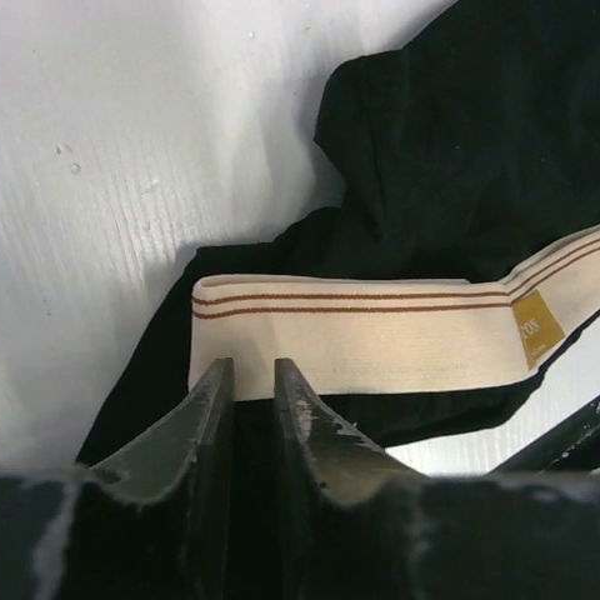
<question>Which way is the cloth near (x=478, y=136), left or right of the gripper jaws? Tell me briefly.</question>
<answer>The cloth near (x=478, y=136) is positioned to the gripper's right.</answer>
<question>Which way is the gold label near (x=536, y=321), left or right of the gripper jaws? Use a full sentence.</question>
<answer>The gold label near (x=536, y=321) is positioned to the gripper's right.</answer>
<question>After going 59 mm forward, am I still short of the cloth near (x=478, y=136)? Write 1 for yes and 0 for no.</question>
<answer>1</answer>
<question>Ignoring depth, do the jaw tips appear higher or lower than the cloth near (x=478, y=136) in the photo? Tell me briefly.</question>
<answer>The jaw tips are lower in the photo.</answer>
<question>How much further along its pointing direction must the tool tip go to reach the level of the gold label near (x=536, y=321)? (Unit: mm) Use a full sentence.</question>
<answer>Along the tool axis, the gold label near (x=536, y=321) sits beyond the tool tip by 54 mm.</answer>
